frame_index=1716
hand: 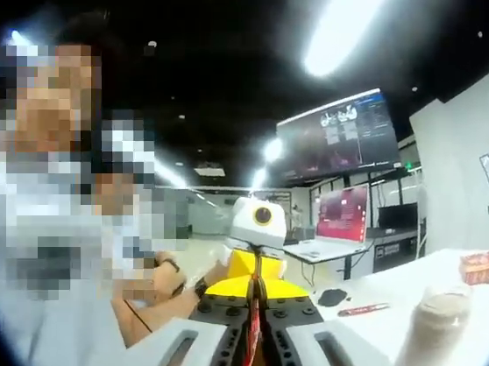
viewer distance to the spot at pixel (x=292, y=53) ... 166 centimeters.
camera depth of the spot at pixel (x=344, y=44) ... 114 centimeters.
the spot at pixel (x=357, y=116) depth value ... 64 centimeters.
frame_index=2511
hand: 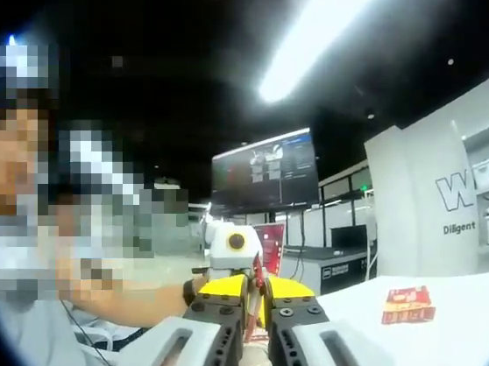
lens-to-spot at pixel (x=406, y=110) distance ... 174 centimeters.
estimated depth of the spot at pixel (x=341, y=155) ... 328 centimeters.
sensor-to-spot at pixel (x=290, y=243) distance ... 562 centimeters.
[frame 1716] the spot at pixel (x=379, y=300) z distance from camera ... 33 centimeters.
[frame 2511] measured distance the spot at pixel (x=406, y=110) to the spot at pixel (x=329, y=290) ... 278 centimeters.
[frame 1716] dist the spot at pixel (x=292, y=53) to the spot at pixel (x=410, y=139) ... 294 centimeters.
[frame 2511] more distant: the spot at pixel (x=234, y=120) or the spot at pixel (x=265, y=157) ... The spot at pixel (x=234, y=120).
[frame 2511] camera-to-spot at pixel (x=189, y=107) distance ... 239 centimeters.
